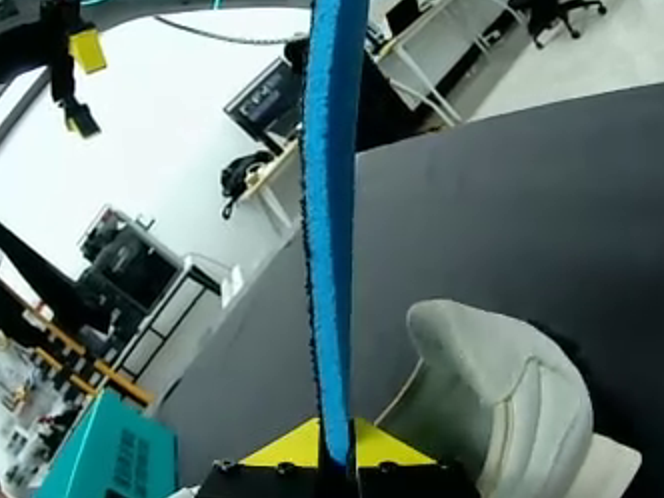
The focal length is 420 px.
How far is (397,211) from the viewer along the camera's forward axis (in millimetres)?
559

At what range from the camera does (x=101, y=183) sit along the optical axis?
2.66 meters

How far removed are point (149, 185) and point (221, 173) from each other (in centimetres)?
53.3

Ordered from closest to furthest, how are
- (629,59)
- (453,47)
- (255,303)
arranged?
(255,303), (629,59), (453,47)

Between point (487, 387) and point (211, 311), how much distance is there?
310.1cm

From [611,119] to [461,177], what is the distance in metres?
0.20

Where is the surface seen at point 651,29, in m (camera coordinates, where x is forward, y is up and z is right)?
(1.629, 1.260, 1.786)

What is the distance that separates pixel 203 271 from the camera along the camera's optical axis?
9.211 ft

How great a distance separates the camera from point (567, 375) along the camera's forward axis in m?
0.13

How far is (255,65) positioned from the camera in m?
2.94

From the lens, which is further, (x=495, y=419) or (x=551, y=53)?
(x=551, y=53)

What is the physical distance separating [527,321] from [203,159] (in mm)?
2931

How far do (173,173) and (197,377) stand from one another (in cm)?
241.5

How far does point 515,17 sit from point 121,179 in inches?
150.88

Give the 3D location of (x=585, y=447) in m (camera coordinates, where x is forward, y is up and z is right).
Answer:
(0.130, -0.077, 0.099)

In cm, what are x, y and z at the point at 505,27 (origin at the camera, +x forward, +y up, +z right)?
(359.5, 225.8, 173.3)

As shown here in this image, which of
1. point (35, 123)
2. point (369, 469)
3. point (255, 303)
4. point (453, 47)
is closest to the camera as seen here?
point (369, 469)

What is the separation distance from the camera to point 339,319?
0.09 meters

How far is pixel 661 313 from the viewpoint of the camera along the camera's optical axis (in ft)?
0.58

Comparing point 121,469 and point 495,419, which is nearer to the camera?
point 495,419

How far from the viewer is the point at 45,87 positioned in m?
2.42

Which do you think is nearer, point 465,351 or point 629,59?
point 465,351

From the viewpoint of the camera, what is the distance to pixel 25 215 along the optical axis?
8.108 feet
